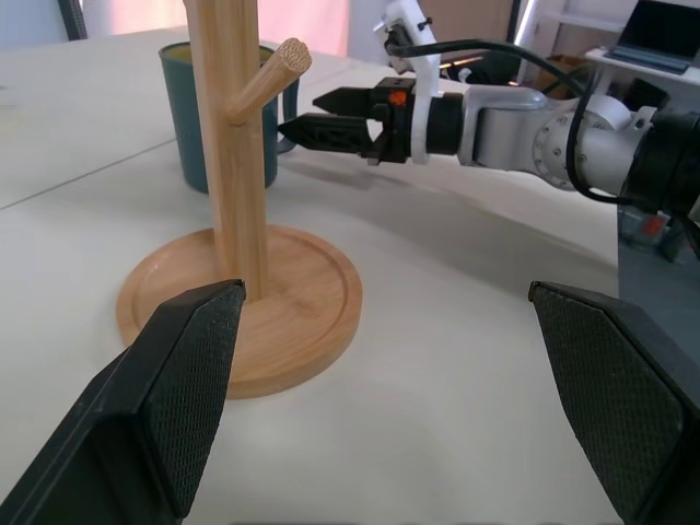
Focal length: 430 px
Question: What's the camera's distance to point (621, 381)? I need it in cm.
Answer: 6.9cm

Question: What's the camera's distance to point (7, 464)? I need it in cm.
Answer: 16.2cm

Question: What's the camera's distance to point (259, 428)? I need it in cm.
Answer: 18.4cm

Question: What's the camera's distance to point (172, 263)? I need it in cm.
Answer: 24.4cm

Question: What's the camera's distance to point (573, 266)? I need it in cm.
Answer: 30.8cm

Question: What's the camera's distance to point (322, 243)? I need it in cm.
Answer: 26.8cm

